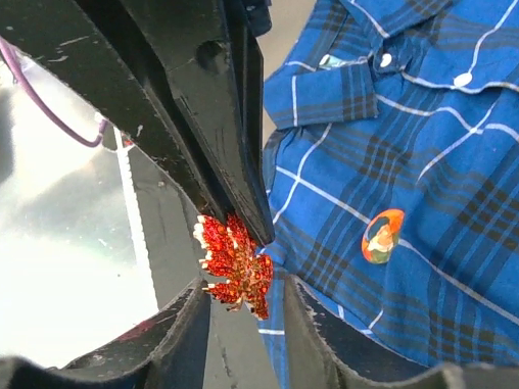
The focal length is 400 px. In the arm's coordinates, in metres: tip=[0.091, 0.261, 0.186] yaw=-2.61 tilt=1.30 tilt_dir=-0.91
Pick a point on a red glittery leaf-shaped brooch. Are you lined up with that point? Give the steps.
Red glittery leaf-shaped brooch: pixel (234, 261)
Going straight down, the gripper lands at: (246, 284)
Error right in the image: about 0.002 m
Error up in the image: about 0.005 m
Image right, in the arm's axes = (cos(yaw), sin(yaw)) = (cos(-2.61), sin(-2.61)) = (-0.862, -0.507)
Image up, in the arm's axes = (-sin(yaw), cos(yaw)) = (0.507, -0.862)
Move = error right * image right + error up * image up = 0.002 * (-0.862, -0.507) + 0.005 * (0.507, -0.862) = (0.001, -0.005) m
New position = tip + move = (0.091, 0.261) + (0.001, -0.005) = (0.092, 0.256) m
Distance to move = sqrt(0.001^2 + (-0.005)^2) = 0.005 m
Lined up (within 0.02 m)? 0.005 < 0.02, so yes
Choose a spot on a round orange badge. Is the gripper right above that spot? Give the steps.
Round orange badge: pixel (382, 234)
Going straight down, the gripper lands at: (246, 284)
Error right in the image: about 0.033 m
Error up in the image: about 0.074 m
Image right, in the arm's axes = (cos(yaw), sin(yaw)) = (cos(-2.61), sin(-2.61)) = (-0.862, -0.507)
Image up, in the arm's axes = (-sin(yaw), cos(yaw)) = (0.507, -0.862)
Move = error right * image right + error up * image up = 0.033 * (-0.862, -0.507) + 0.074 * (0.507, -0.862) = (0.009, -0.081) m
New position = tip + move = (0.091, 0.261) + (0.009, -0.081) = (0.100, 0.180) m
Distance to move = sqrt(0.009^2 + (-0.081)^2) = 0.081 m
Lined up (within 0.02 m)? 0.081 >= 0.02, so no
